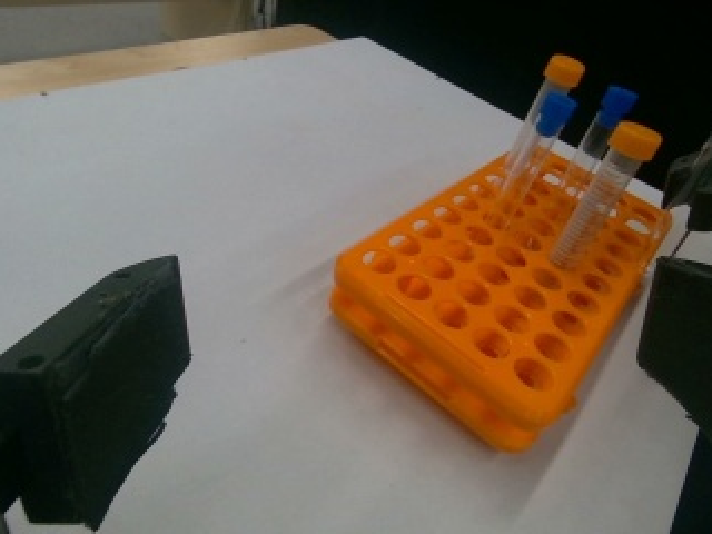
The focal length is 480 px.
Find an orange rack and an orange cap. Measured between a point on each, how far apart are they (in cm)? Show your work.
Orange rack: pixel (488, 323), depth ≈ 22.9 cm
Orange cap: pixel (635, 139), depth ≈ 22.7 cm
Difference across the image ≈ 11.2 cm
Depth difference = 22.9 - 22.7 = 0.2 cm
Total distance = sqrt(difference across the image^2 + depth difference^2) = sqrt(11.2^2 + 0.2^2) = 11.2 cm
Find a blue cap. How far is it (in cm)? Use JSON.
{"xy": [557, 107], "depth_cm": 24.8}
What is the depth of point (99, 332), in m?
0.068
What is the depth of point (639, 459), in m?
0.250
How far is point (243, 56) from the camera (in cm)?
55.2
